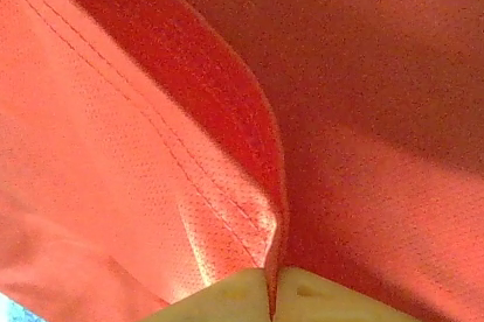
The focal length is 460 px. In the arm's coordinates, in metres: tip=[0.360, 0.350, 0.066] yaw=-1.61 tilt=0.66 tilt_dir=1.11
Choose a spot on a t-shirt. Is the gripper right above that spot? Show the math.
T-shirt: pixel (336, 58)
Where the gripper would land: (365, 215)
Gap right in the image ≈ -0.009 m
Gap up in the image ≈ 0.046 m
Image right, in the arm's axes = (cos(yaw), sin(yaw)) = (cos(-1.61), sin(-1.61)) = (-0.039, -0.999)
Image up, in the arm's axes = (-sin(yaw), cos(yaw)) = (0.999, -0.039)
Move = gap right × image right + gap up × image up = -0.009 × (-0.039, -0.999) + 0.046 × (0.999, -0.039) = (0.046, 0.007) m
Goal = tip + move = (0.360, 0.350) + (0.046, 0.007) = (0.406, 0.357) m
Length of the move = √(0.046² + 0.007²) = 0.047 m
Lined up (within 0.02 m)? 0.047 ≥ 0.02, so no
